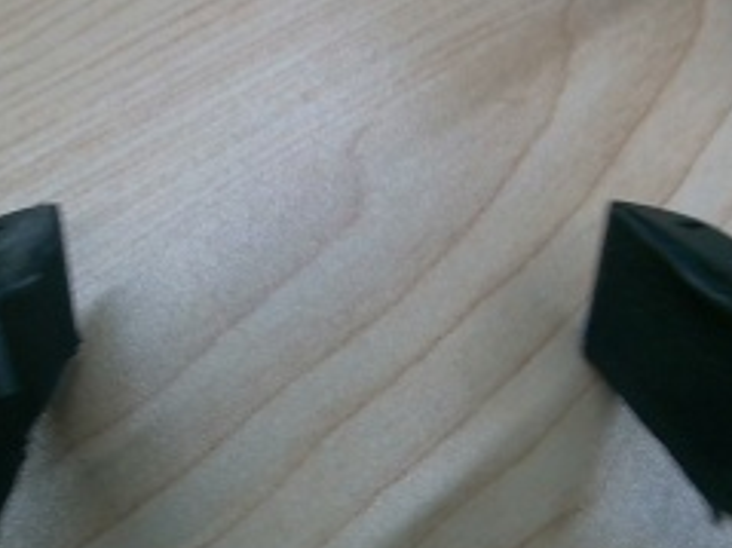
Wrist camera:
Q: Estimate the distance between the camera and the spot at 59,261.
[a] 81 mm [b] 42 mm
A: a
Q: Pick the farther one: the spot at 93,451 or the spot at 182,65.
[a] the spot at 93,451 [b] the spot at 182,65
A: b
Q: Would you say the spot at 96,469 sits under 50 mm away from the camera?
[a] No [b] Yes
A: a
